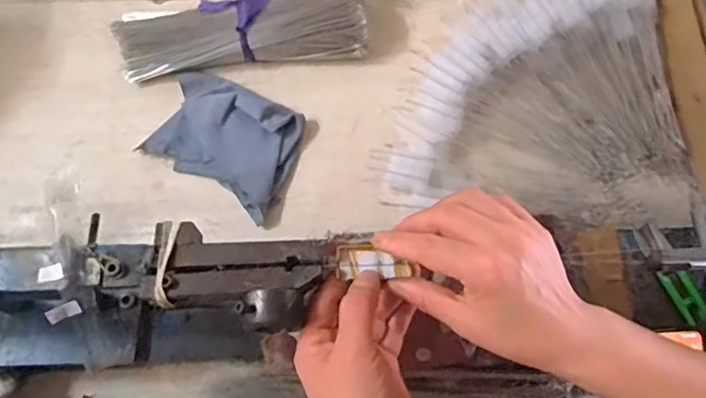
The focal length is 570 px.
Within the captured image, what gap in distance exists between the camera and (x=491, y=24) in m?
0.58

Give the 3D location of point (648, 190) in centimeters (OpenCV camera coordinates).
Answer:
(29.7, -0.9, 56.9)

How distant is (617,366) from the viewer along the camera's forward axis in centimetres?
33.1

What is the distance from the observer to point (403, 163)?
1.784ft

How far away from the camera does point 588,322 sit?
0.34 metres

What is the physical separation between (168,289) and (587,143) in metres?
0.43

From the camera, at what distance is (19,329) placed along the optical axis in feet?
1.52

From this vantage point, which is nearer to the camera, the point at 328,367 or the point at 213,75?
the point at 328,367

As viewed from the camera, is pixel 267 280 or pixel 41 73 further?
pixel 41 73

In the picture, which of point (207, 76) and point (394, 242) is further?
point (207, 76)

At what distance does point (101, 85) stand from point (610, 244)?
1.798ft

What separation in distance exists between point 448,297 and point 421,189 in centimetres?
20.4

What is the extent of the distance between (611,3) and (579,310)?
0.37 m

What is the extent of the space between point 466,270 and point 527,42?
34.1cm

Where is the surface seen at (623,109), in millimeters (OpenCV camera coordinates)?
(275, -91, 577)

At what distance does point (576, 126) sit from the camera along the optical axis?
58.0cm

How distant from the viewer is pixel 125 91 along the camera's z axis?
62.5 cm

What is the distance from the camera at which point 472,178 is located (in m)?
0.56

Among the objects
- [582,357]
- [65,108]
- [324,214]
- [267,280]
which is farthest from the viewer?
[65,108]

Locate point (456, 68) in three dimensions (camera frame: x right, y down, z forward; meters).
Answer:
(0.104, -0.131, 0.569)

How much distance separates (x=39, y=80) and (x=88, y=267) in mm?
357

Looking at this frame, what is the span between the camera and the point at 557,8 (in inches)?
23.18

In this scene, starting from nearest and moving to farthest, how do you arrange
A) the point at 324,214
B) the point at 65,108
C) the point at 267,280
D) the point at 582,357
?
the point at 582,357
the point at 267,280
the point at 324,214
the point at 65,108
